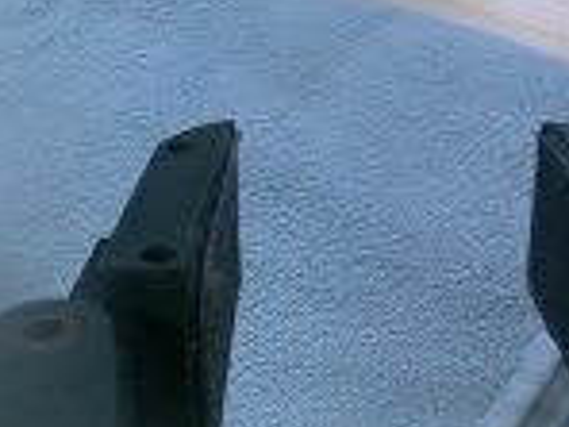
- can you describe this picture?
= a dark two-fingered gripper is held open over a fuzzy blue cloth, with a bit of a pale surface showing in the top right corner.
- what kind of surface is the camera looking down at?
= it's mostly a soft, fuzzy blue cloth.
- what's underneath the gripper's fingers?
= a fuzzy blue cloth is under the gripper's fingers.
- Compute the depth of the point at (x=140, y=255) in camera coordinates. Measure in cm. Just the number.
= 7.6
